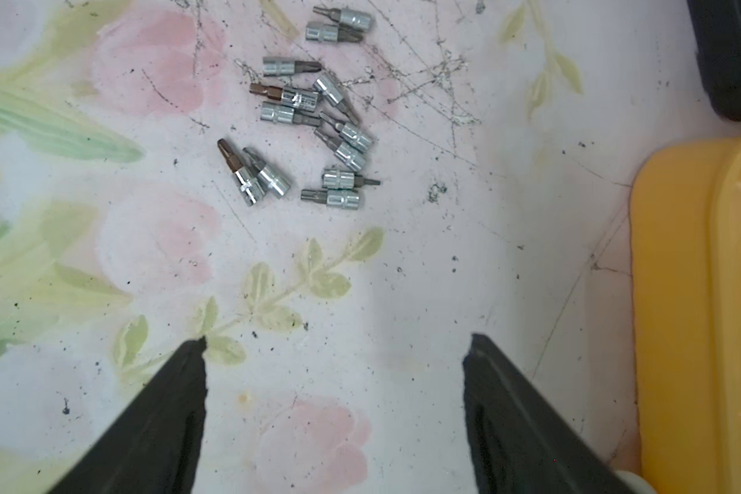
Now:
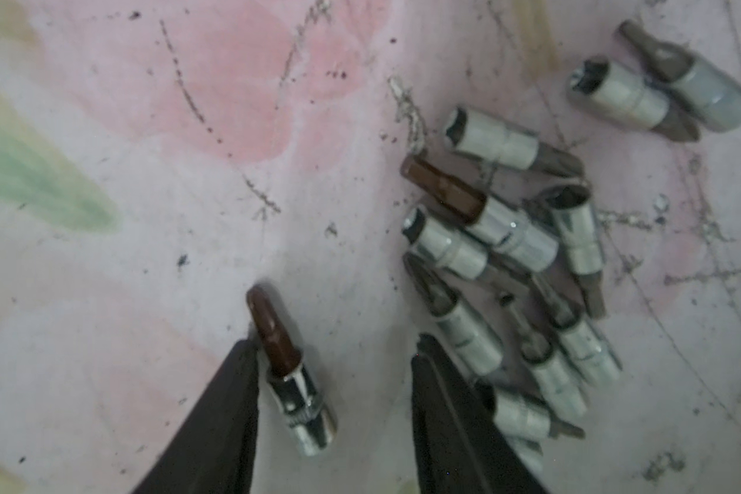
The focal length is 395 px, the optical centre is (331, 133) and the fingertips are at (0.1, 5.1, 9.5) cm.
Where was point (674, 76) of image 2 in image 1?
[338, 18]
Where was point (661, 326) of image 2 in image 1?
[397, 123]
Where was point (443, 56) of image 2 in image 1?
[252, 44]
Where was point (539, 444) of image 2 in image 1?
[355, 192]
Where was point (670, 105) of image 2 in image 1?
[340, 29]
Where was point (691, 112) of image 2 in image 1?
[352, 28]
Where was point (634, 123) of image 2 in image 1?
[332, 41]
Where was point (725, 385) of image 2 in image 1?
[444, 141]
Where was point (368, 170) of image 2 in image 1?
[239, 98]
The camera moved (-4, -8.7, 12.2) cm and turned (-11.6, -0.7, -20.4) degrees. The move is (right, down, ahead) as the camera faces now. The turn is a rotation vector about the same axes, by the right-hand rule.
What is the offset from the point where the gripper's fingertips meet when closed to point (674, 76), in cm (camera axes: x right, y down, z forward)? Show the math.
Match in image 1: (338, 18)
Lens distortion: small
Without the rotation = (338, 18) rotated by (11.6, 0.7, 20.4) degrees = (401, -62)
Disparity in x = 401 - 674 = -273 px
Pixels from centre = 401 - 331 = 70 px
Depth = (focal length · move right - pixels from centre · move ahead) / disparity = (395 · (-4) - 70 · 12.2) / (-273) = (-1580 - 854) / (-273) = -2434 / (-273) = 8.9 cm
Right of the camera = (x - centre x) · depth / focal length = (674 - 331) · 8.9 / 395 = 7.7 cm
Down from the camera = (y - centre y) · depth / focal length = (76 - 133) · 8.9 / 395 = -1.3 cm
From the fingertips = (right, down, depth) - fingertips = (7.7, -1.3, 8.9) - (0.1, 5.1, 9.5) = (7.6, -6.4, -0.6) cm
If I closed now, would that point be between the fingertips? no
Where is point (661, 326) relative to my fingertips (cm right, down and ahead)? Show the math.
Match in image 1: (397, 123)
Lens distortion: small
Without the rotation = (397, 123) rotated by (11.6, 0.7, 20.4) degrees = (417, 68)
Disparity in y = 68 - 326 = -258 px
Pixels from centre = 68 - 133 = -65 px
Depth = (focal length · move down - pixels from centre · move ahead) / disparity = (395 · (-8.7) - (-65) · 12.2) / (-258) = (-3436.5 - (-793)) / (-258) = -2643.5 / (-258) = 10.2 cm
Right of the camera ≈ 8.5 cm
Down from the camera ≈ 4.7 cm
From the fingertips = (right, down, depth) - fingertips = (8.5, 4.7, 10.2) - (0.1, 5.1, 9.5) = (8.4, -0.4, 0.7) cm
If I closed now, would that point be between the fingertips? no
